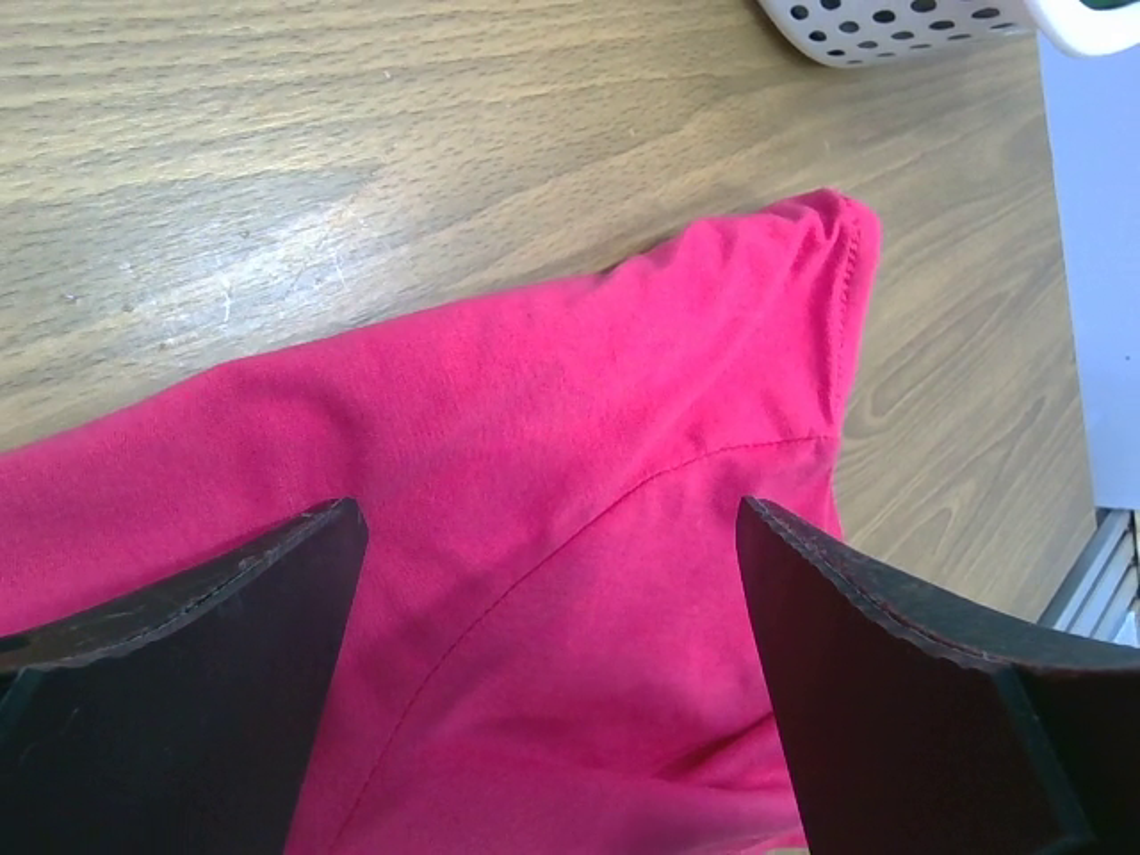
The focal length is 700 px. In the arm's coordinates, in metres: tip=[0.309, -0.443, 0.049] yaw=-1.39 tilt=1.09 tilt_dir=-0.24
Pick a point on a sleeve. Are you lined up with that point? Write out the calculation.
Sleeve: pixel (784, 339)
Where the gripper would land if lowered vertically: (486, 509)
Error right in the picture ≈ 0.110 m
Error up in the picture ≈ 0.053 m
Picture right, in the arm's axes = (cos(yaw), sin(yaw)) = (cos(-1.39), sin(-1.39)) = (0.180, -0.984)
Picture up, in the arm's axes = (-sin(yaw), cos(yaw)) = (0.984, 0.180)
Move = error right * picture right + error up * picture up = 0.110 * (0.180, -0.984) + 0.053 * (0.984, 0.180) = (0.072, -0.099) m
Goal = tip + move = (0.309, -0.443) + (0.072, -0.099) = (0.381, -0.542) m
Distance to move = sqrt(0.072^2 + (-0.099)^2) = 0.122 m
Lined up (within 0.02 m)? 0.122 >= 0.02, so no
